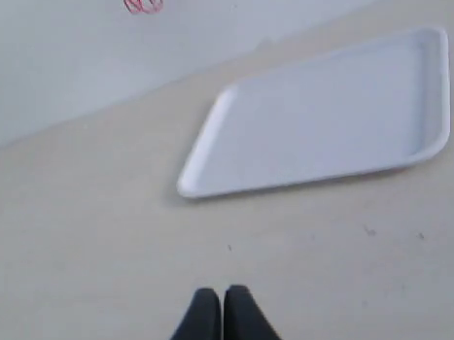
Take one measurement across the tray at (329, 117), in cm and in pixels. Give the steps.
Actual span ≈ 26.4 cm
Edges: (195, 140), (449, 90)
Span in the image = √((449 - 195)² + (140 - 90)²) = 259 px
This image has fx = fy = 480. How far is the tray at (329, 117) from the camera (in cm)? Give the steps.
Depth = focal length × actual span / span in the image = 480 × 26.4 / 259 = 48.9 cm
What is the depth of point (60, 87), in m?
0.788
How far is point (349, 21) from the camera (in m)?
0.606
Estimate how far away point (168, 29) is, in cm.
67.7
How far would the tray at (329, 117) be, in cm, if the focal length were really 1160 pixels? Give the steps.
Depth = focal length × actual span / span in the image = 1160 × 26.4 / 259 = 118.2 cm
